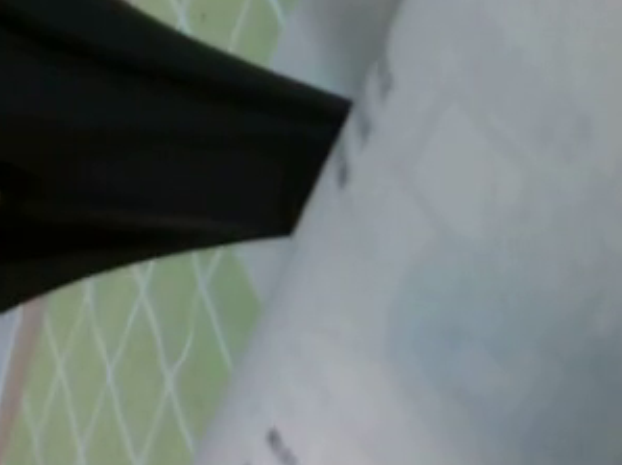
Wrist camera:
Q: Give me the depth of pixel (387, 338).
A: 12.0 cm or so.
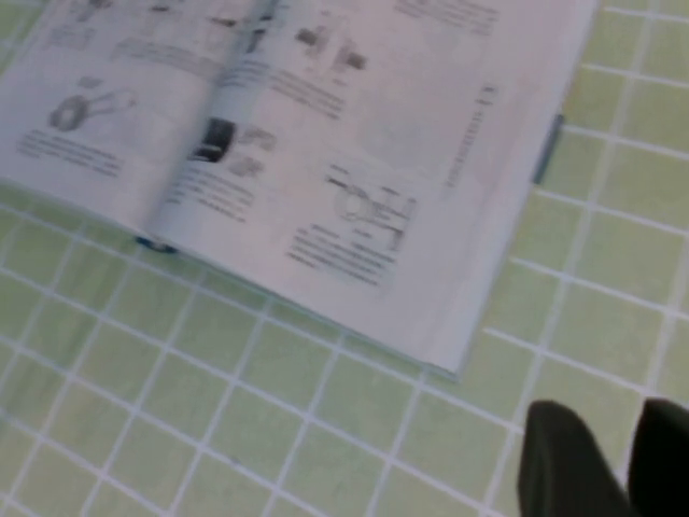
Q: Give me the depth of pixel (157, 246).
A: 39.9 cm or so.
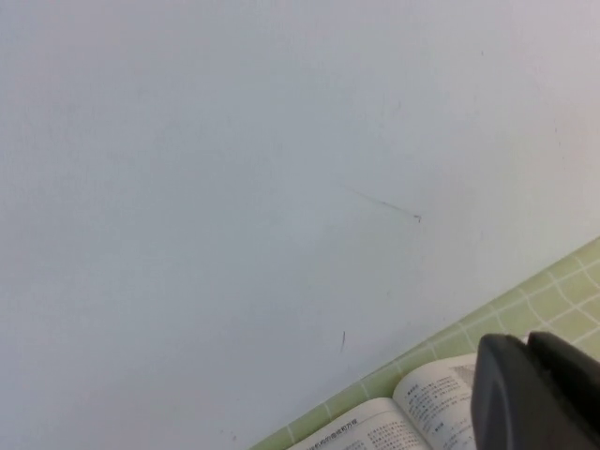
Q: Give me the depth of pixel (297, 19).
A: 40.8 cm or so.
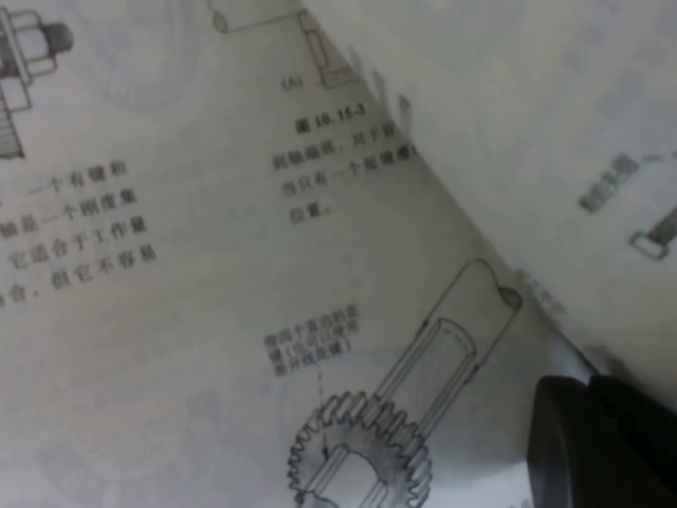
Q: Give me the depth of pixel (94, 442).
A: 9.7 cm or so.
